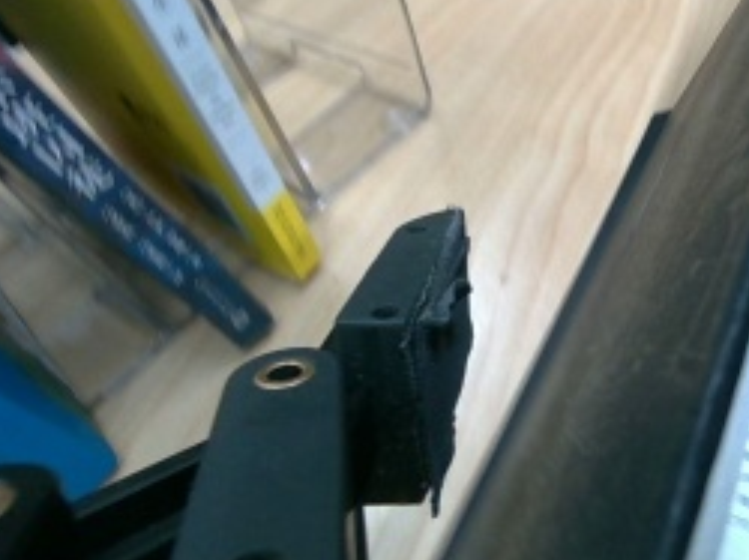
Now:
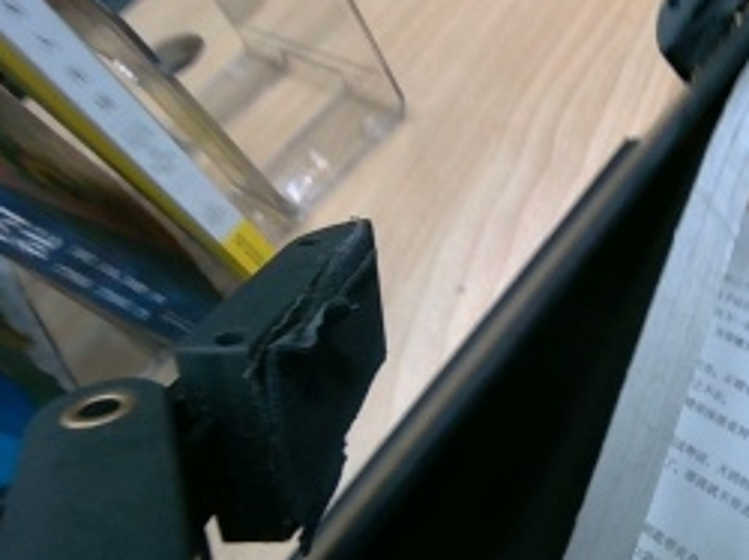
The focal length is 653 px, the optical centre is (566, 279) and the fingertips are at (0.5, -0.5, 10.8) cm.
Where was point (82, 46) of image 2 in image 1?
out of view
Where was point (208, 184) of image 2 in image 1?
[258, 144]
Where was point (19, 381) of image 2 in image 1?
[8, 354]
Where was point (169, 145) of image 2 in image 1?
[231, 95]
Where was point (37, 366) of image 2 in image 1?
[19, 344]
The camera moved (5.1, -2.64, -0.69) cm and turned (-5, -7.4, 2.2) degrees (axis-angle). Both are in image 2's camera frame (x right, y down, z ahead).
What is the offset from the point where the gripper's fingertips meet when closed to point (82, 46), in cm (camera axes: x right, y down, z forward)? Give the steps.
Same point in image 1: out of view, so can't triangulate
Depth by eye ≈ 18.2 cm
Right of the camera ≈ -13.7 cm
Down from the camera ≈ -6.6 cm
From the fingertips = (right, down, depth) - fingertips = (-13.7, -6.6, 18.2) - (0.5, -0.5, 10.8) = (-14.2, -6.1, 7.4) cm
Is that point where the fingertips would close? no
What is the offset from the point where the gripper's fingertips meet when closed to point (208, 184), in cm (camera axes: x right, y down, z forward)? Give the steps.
Same point in image 1: (258, 144)
Lens distortion: small
Corrected for the turn = (258, 144) rotated by (5, 7.4, -2.2) degrees = (345, 102)
Shift in x = 345 - 208 = 137 px
Pixels from centre = 345 - 566 = -221 px
Depth = (focal length * move right - pixels from centre * move ahead) / shift = (653 * 5.1 - (-221) * (-0.69)) / 137 = (3330.3 - 152.49) / 137 = 3177.81 / 137 = 23.2 cm
Right of the camera = (x - centre x) * depth / focal length = (208 - 566) * 23.2 / 653 = -12.7 cm
Down from the camera = (y - centre y) * depth / focal length = (184 - 279) * 23.2 / 653 = -3.4 cm
From the fingertips = (right, down, depth) - fingertips = (-12.7, -3.4, 23.2) - (0.5, -0.5, 10.8) = (-13.2, -2.9, 12.4) cm
Is that point where the fingertips would close? no
